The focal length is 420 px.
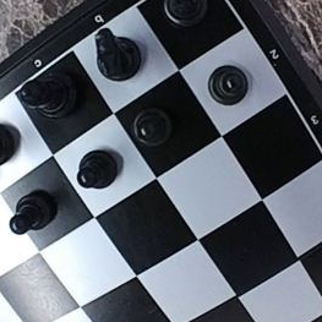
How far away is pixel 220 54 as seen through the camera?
0.534 feet

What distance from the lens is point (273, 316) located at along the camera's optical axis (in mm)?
178

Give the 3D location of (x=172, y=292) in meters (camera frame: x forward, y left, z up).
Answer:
(0.179, -0.005, -0.058)

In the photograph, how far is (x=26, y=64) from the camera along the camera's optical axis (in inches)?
6.65

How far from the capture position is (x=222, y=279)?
17.7 cm

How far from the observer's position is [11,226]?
0.155 meters

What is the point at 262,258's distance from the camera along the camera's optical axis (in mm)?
174

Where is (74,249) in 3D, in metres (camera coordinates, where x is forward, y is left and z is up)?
(0.179, 0.038, -0.039)

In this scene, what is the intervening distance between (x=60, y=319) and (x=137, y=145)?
0.091 meters

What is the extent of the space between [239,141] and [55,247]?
0.301 ft

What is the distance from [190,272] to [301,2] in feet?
0.425

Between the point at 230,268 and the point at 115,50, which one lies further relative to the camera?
the point at 230,268

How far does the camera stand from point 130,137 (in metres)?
0.170

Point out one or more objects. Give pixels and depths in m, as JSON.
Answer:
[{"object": "board", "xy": [197, 272], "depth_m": 0.177}]

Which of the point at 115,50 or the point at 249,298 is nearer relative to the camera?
the point at 115,50

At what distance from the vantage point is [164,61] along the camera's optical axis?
0.165m

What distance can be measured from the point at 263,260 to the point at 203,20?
0.104 m
